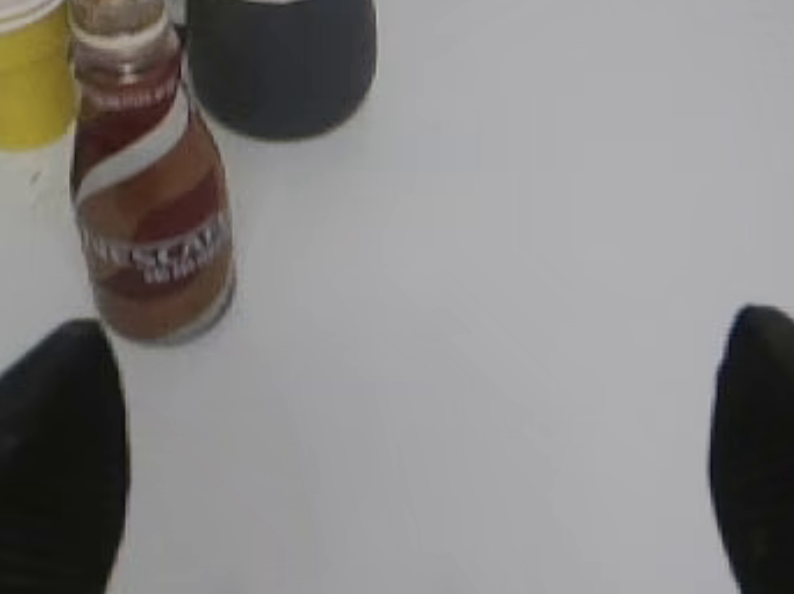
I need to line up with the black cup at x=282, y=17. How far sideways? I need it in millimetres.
left 55 mm
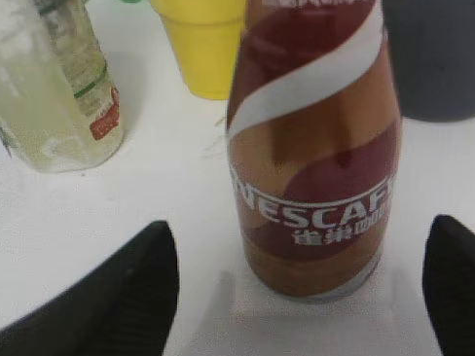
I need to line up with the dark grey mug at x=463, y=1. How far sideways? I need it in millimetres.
right 69 mm
